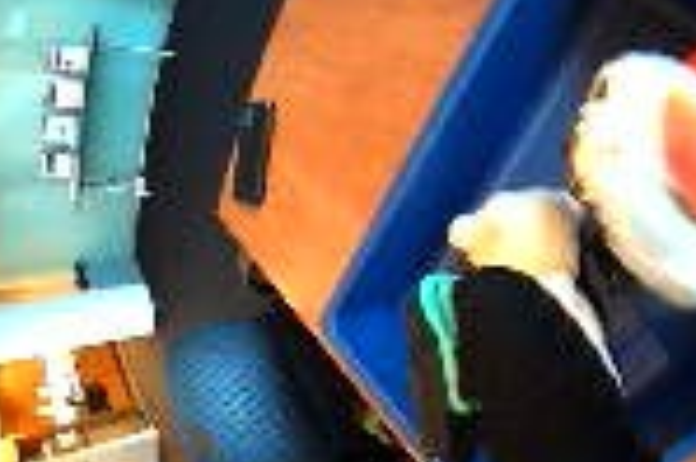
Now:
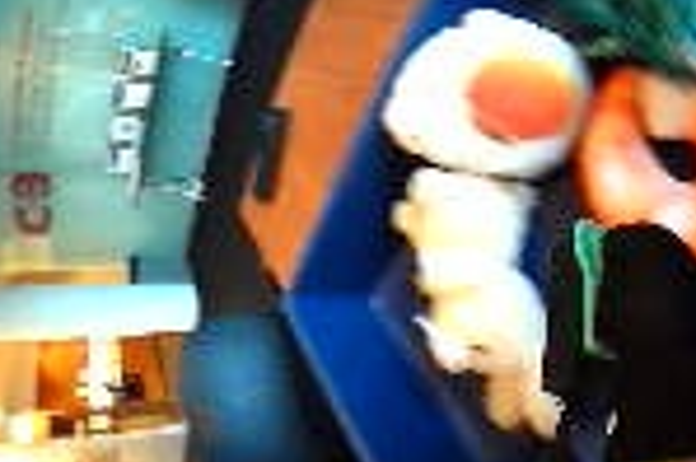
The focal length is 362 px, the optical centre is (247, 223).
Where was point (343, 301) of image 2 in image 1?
[372, 308]
